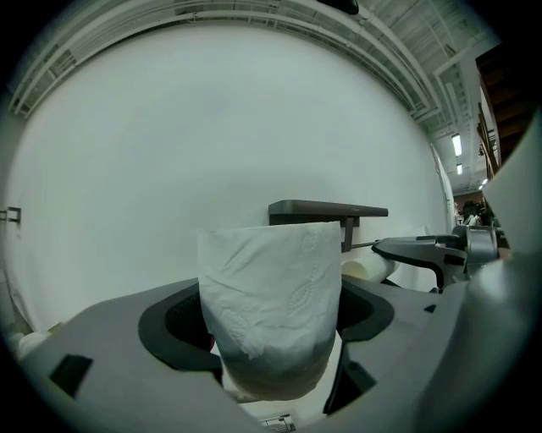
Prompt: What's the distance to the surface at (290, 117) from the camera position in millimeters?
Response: 311 mm

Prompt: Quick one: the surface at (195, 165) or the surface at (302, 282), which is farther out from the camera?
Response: the surface at (195, 165)

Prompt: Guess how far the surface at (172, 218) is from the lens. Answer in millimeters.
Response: 217 mm

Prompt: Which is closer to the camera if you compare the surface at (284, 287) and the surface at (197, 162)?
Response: the surface at (284, 287)

